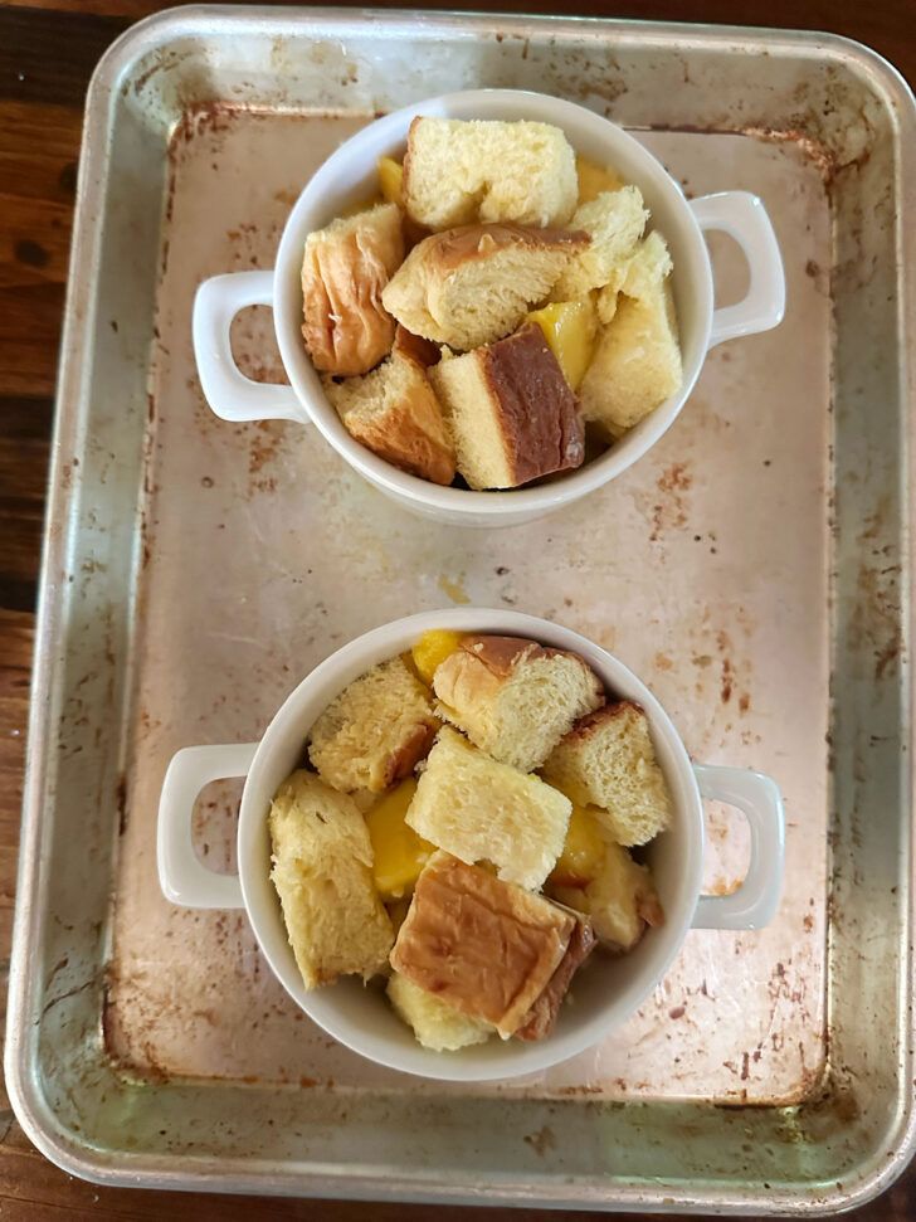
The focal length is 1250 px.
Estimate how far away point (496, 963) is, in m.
0.288
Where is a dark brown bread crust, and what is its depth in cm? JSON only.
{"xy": [532, 404], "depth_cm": 30.0}
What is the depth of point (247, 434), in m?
0.376
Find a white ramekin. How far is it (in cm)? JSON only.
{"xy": [595, 980], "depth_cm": 31.5}
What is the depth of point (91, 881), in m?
0.358
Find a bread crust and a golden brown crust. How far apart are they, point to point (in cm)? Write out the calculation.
Bread crust: pixel (471, 269), depth ≈ 29.8 cm
Golden brown crust: pixel (481, 941), depth ≈ 28.8 cm
Gap in the image plane ≈ 15.7 cm
Depth gap = 29.8 - 28.8 = 1.0 cm
Total distance = sqrt(gap in the image plane^2 + depth gap^2) = sqrt(15.7^2 + 1.0^2) = 15.7 cm
